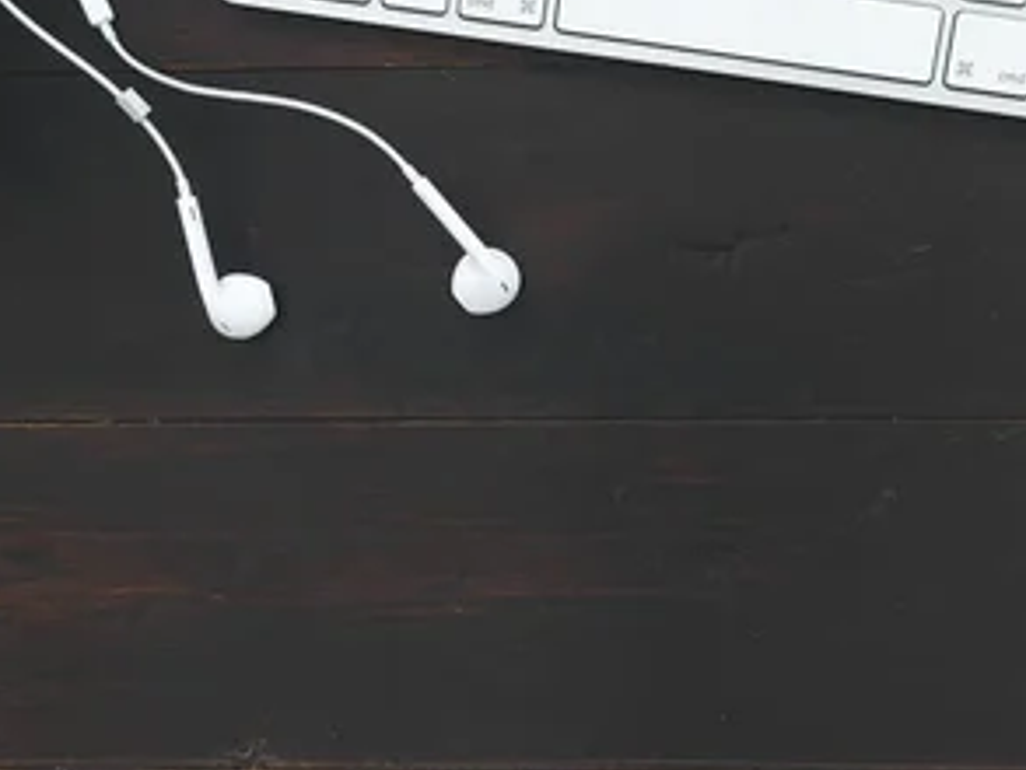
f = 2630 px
* **camera-to-white earbud at <225, 292> distance (m):** 0.633
* **the keyboard key at <751, 19> depth value (m):** 0.618
* **range the keyboard key at <751, 19> to the white earbud at <225, 292> (m):** 0.142
* **true distance the spot at <250, 320> to the spot at <484, 120> (m):** 0.074
* **the spot at <688, 582> camera depth (m):** 0.644
